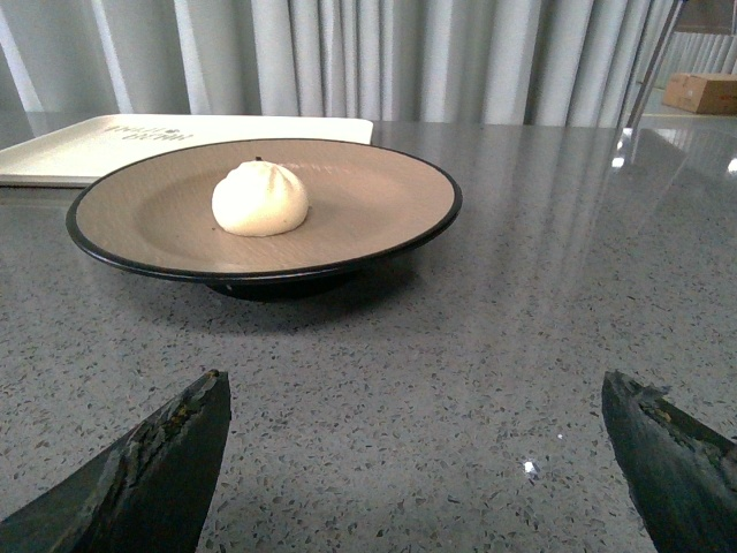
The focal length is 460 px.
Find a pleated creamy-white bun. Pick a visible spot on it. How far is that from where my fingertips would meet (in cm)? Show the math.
Where the fingertips would meet: pixel (404, 385), depth ≈ 10.0 cm
Pleated creamy-white bun: pixel (261, 201), depth ≈ 26.5 cm
Ahead = object depth − fingertip depth = 26.5 − 10.0 = 16.5 cm
Right of the fingertips ≈ -7.0 cm
Down from the fingertips ≈ -6.9 cm
Total distance = √(ahead² + right² + down²) = √(16.5² + (-7.0)² + (-6.9)²) = 19.2 cm
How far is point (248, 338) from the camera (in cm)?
23.1
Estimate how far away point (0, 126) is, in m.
0.648
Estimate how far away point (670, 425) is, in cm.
7.9
